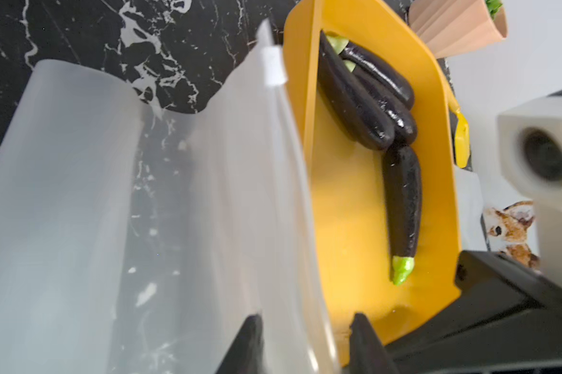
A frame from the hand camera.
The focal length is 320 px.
The separation between the fingertips and the yellow tray at [356, 218] measures 26.7 centimeters.
